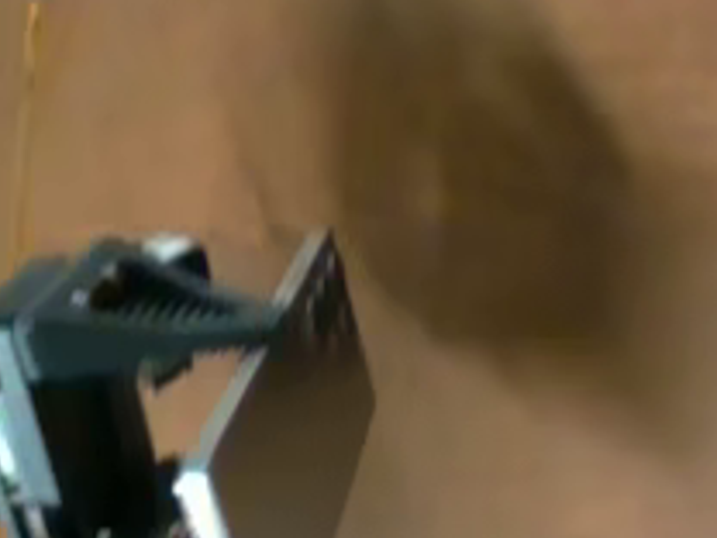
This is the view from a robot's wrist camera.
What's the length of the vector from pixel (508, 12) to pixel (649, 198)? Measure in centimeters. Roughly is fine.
11
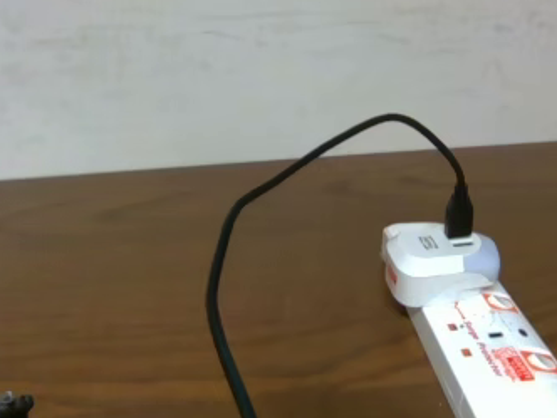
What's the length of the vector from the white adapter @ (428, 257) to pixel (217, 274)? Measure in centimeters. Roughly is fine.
16
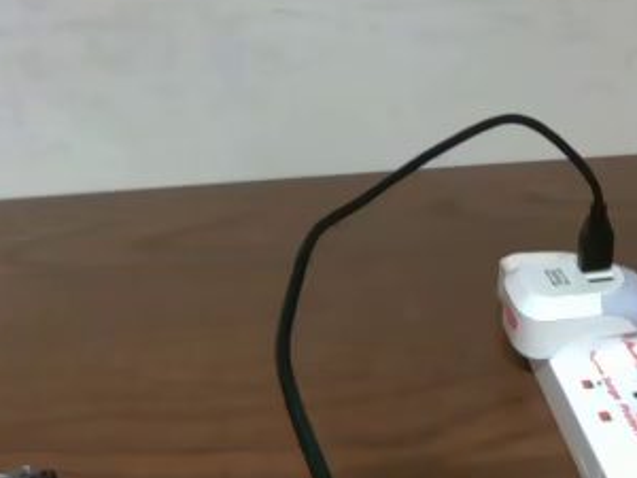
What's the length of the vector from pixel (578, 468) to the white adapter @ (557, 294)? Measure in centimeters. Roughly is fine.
9
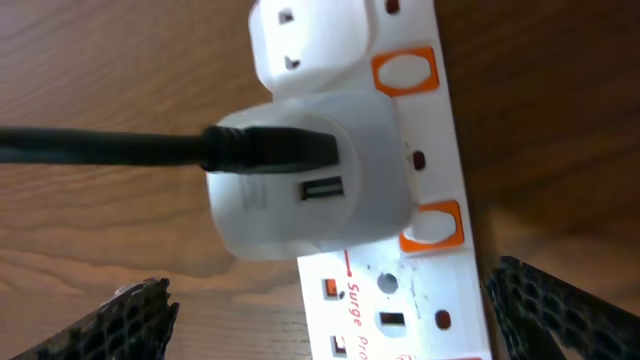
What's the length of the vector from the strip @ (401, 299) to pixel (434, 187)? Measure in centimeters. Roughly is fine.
4
